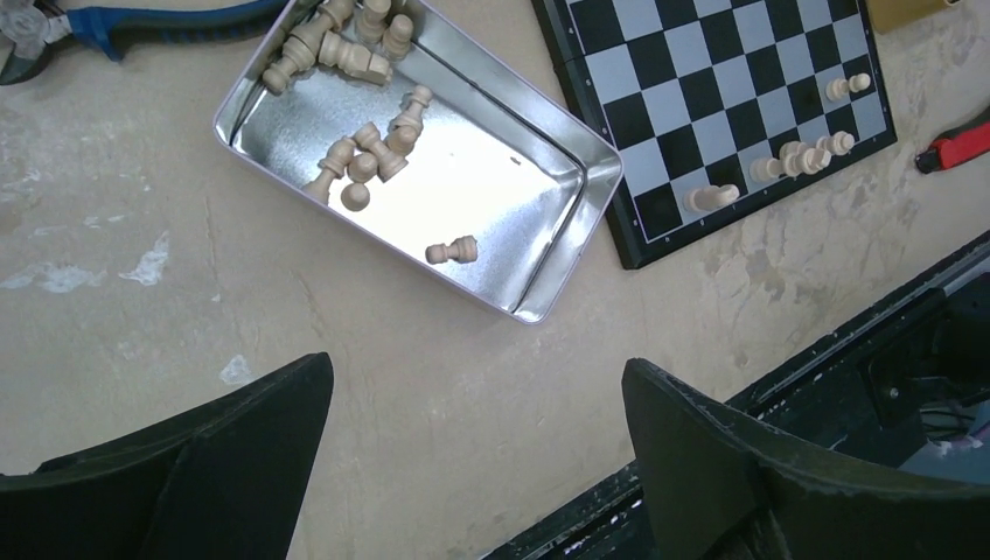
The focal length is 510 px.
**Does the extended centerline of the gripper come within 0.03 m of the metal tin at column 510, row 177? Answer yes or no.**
no

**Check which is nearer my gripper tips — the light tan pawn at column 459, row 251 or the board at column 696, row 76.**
the light tan pawn

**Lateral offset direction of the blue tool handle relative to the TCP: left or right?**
left

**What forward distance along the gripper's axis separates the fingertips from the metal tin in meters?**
~0.183 m

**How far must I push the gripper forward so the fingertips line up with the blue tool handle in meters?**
~0.159 m

